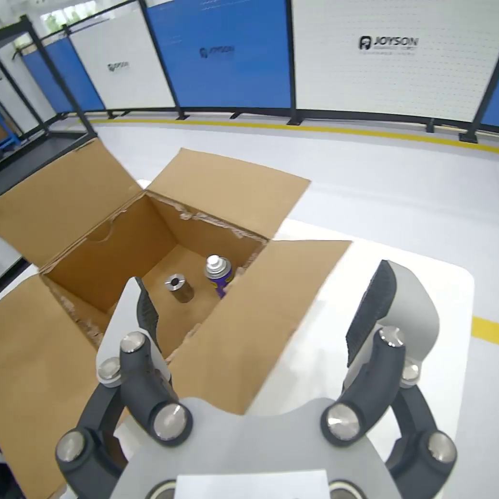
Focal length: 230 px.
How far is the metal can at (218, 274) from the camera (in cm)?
35.9
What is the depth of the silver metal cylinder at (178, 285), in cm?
43.1
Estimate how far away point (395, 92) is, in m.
1.76
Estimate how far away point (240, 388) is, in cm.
18.9
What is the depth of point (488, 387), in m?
0.80
